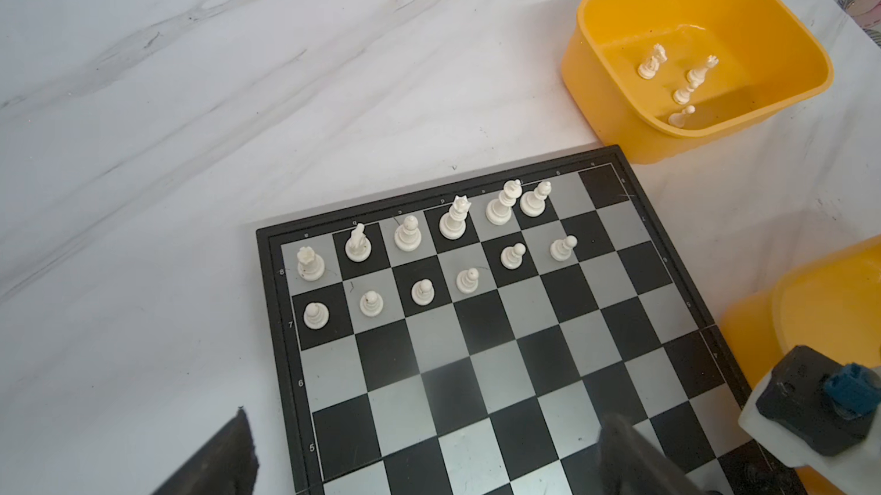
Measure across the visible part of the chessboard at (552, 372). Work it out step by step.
Physical size ≈ 31.6 cm
Edge pixels: (288, 435), (719, 333)
Apparent size = √((719 − 288)² + (435 − 333)²) = 443 px
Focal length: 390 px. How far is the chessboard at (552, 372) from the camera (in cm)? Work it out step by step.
Depth = focal length × physical size / apparent size = 390 × 31.6 / 443 = 27.8 cm
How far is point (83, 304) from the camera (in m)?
0.267
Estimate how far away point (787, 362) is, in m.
0.189
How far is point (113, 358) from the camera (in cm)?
25.7
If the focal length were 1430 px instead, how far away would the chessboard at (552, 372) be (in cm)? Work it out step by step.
Depth = focal length × physical size / apparent size = 1430 × 31.6 / 443 = 102.0 cm
